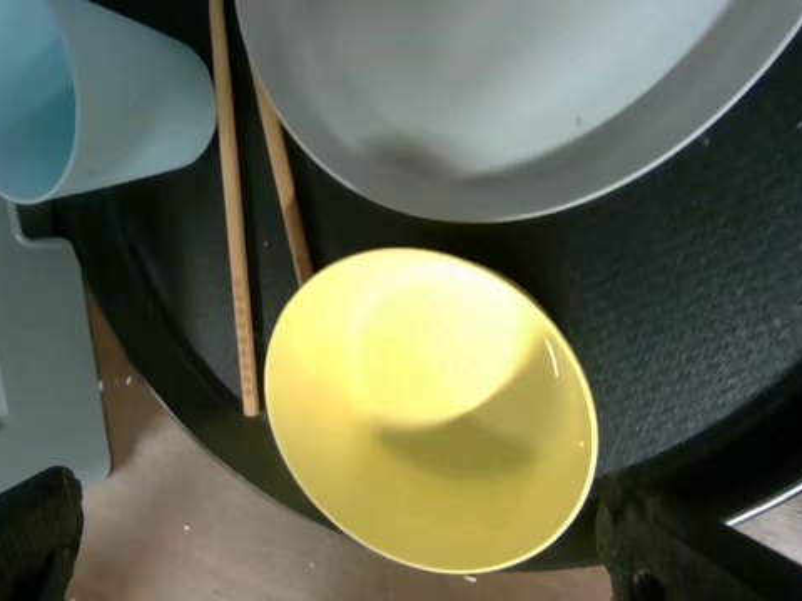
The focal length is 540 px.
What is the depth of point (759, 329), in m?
0.172
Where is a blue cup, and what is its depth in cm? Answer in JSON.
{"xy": [57, 101], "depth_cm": 22.7}
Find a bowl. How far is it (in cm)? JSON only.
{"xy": [436, 409], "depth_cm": 23.0}
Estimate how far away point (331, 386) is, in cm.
23.1
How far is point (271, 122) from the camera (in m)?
0.232
